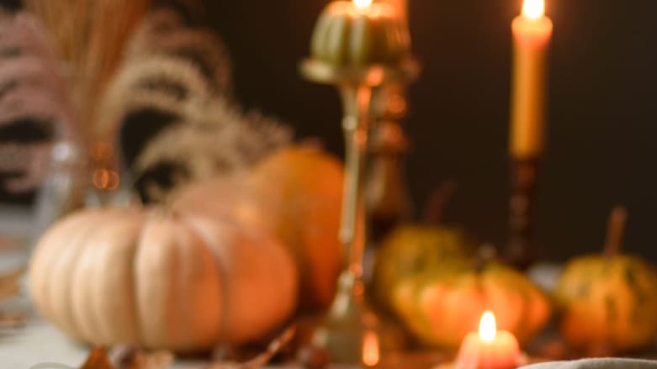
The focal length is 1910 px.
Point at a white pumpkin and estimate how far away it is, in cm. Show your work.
Position in the image: (160, 279)
Edges: (29, 271), (294, 289)
Size in the image = sqrt((294 - 29)**2 + (289 - 271)**2) = 266 px
Physical size ~ 18.6 cm
Distance = focal length * physical size / size in the image = 1910 * 18.6 / 266 = 133.6 cm
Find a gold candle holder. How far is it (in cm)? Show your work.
Position in the image: (352, 231)
Edges: (345, 361), (362, 65)
Size in the image = sqrt((362 - 345)**2 + (361 - 65)**2) = 296 px
Physical size ~ 20.9 cm
Distance = focal length * physical size / size in the image = 1910 * 20.9 / 296 = 134.9 cm
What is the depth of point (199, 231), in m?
1.348
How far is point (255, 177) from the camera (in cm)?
145.6
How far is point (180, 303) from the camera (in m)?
1.317
